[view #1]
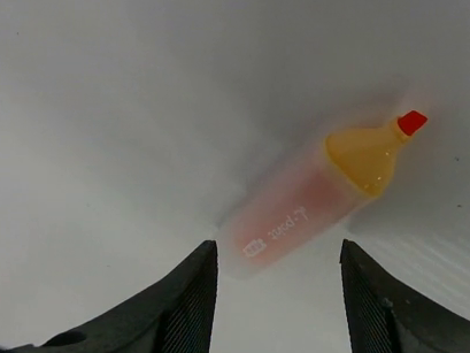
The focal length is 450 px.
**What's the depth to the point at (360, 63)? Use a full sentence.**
The camera's distance to the point at (360, 63) comes out to 4.6 inches.

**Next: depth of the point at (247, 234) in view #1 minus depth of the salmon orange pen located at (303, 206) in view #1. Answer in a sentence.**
Along the depth axis, the point at (247, 234) in view #1 lies beyond the salmon orange pen located at (303, 206) in view #1 by 1.0 inches.

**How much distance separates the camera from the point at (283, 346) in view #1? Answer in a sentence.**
The point at (283, 346) in view #1 is at a depth of 8.6 inches.

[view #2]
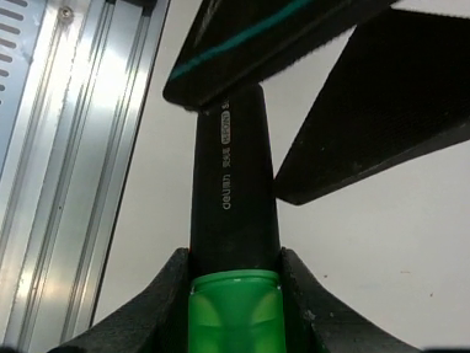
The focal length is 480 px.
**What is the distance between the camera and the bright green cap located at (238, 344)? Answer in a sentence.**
The z-distance from the camera to the bright green cap located at (238, 344) is 4.7 inches.

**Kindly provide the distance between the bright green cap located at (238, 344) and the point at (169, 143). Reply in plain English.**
Straight-line distance, the bright green cap located at (238, 344) to the point at (169, 143): 12.0 inches.

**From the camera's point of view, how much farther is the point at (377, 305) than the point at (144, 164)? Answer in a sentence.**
The point at (377, 305) is more remote from the camera than the point at (144, 164) by 3.3 inches.

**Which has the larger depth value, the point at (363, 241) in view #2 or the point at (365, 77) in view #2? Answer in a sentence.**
As for the point at (363, 241) in view #2 and the point at (365, 77) in view #2, the farther away is the point at (363, 241) in view #2.

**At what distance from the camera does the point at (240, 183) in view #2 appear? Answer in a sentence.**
From where the picture was taken, the point at (240, 183) in view #2 is about 5.8 inches away.

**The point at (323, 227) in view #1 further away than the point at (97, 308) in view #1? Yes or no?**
no

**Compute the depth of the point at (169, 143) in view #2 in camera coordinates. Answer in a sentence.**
In camera coordinates, the point at (169, 143) in view #2 has a depth of 16.2 inches.

